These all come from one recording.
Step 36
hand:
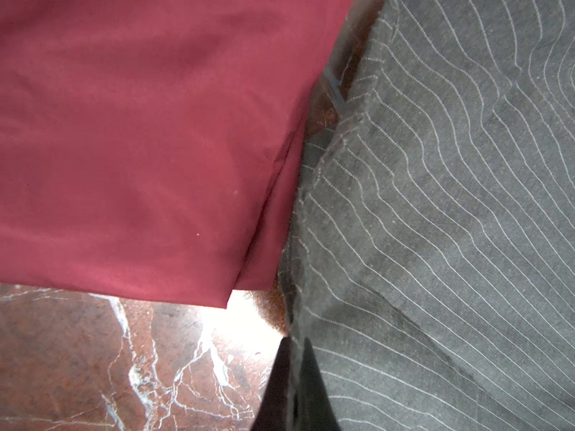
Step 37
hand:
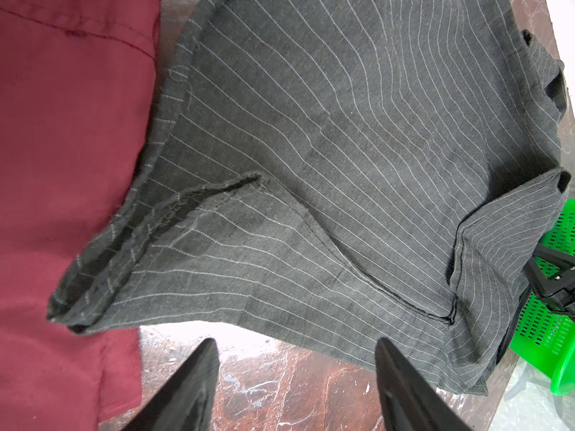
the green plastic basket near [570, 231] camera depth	0.440 meters
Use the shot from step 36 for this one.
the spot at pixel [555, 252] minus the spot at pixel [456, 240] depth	0.025 meters
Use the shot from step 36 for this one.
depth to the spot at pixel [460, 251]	0.154 meters
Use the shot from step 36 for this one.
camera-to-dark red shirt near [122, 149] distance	0.104 meters
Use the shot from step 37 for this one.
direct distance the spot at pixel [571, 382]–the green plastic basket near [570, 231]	0.317 meters
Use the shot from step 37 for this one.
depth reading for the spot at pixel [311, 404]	0.257 meters
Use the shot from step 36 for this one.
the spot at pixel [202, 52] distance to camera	0.097 meters
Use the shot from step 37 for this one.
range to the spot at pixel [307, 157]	0.173 meters
